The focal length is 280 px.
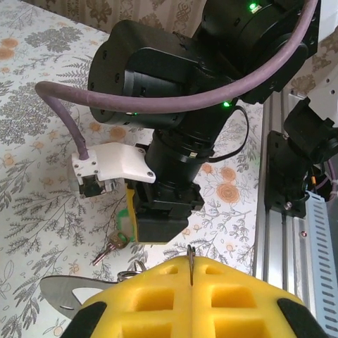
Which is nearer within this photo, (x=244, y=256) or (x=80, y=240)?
(x=80, y=240)

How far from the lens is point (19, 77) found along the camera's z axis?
508mm

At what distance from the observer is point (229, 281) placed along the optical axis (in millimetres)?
72

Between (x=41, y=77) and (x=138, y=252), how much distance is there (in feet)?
1.24

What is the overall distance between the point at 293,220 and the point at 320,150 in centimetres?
12.1

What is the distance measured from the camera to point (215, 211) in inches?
16.42

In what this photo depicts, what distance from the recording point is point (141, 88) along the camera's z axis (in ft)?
0.60

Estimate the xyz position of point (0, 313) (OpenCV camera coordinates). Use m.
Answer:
(-0.169, 0.145, 0.284)

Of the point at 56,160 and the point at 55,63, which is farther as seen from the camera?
the point at 55,63

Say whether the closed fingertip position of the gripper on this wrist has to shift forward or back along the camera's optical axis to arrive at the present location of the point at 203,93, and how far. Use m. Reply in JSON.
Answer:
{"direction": "forward", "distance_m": 0.061}

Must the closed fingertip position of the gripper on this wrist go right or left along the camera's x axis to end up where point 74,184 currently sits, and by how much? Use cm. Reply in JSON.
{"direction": "left", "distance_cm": 9.0}

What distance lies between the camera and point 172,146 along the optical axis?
244mm

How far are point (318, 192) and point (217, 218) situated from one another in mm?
229

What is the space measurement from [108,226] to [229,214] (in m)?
0.18

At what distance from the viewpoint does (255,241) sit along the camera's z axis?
15.78 inches

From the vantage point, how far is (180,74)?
18.9 cm

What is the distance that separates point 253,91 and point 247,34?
0.04 metres

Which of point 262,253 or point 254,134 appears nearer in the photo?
point 262,253

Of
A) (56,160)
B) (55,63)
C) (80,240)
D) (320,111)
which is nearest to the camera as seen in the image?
(80,240)

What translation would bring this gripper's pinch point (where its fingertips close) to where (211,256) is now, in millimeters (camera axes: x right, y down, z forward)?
(50, 84, 277)

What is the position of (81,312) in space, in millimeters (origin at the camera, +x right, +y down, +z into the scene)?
(-20, 32, 63)

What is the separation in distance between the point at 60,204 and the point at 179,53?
0.889ft

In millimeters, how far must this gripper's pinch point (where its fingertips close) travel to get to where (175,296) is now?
27

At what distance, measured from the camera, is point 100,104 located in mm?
140

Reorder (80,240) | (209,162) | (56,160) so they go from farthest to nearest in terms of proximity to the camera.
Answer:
(209,162) → (56,160) → (80,240)

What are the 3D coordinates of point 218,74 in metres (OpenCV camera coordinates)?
(0.036, -0.068, 0.196)

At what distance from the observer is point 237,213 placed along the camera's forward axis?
42.4 cm
